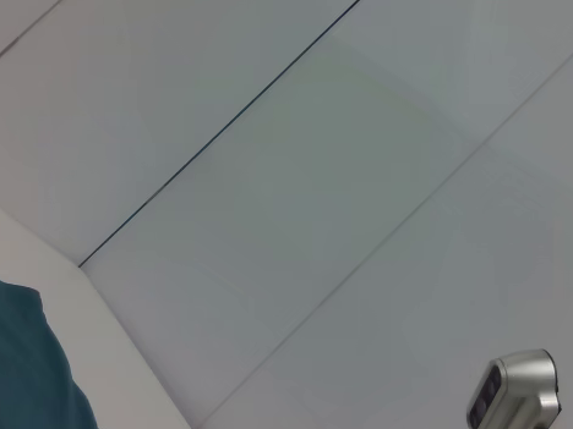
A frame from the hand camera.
depth at the surface at (200, 11) ... 114 centimetres
depth at the surface at (115, 73) ... 111 centimetres
depth at the surface at (34, 322) ... 78 centimetres
depth at the surface at (274, 352) ... 107 centimetres
depth at the surface at (387, 311) ... 103 centimetres
depth at the surface at (118, 23) ... 107 centimetres
